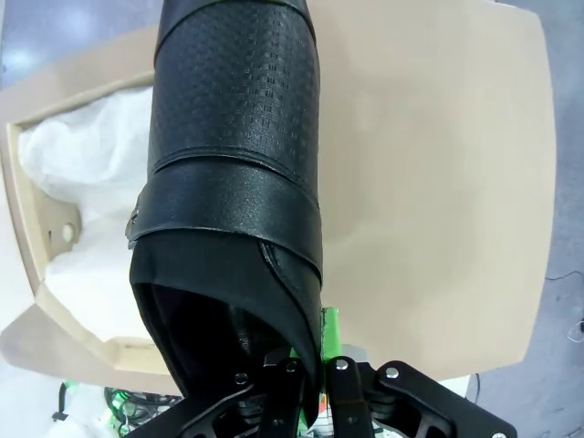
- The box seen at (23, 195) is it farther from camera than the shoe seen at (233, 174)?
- yes
